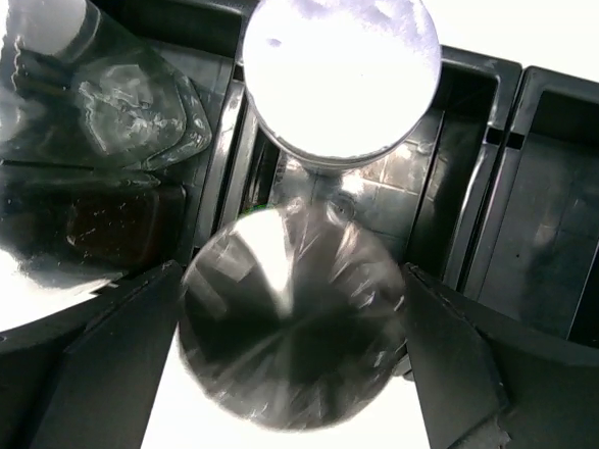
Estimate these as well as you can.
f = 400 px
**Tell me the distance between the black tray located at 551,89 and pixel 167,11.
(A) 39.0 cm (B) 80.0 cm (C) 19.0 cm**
C

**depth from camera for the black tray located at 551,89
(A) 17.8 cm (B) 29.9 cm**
A

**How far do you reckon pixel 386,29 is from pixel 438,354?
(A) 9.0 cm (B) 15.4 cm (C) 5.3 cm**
A

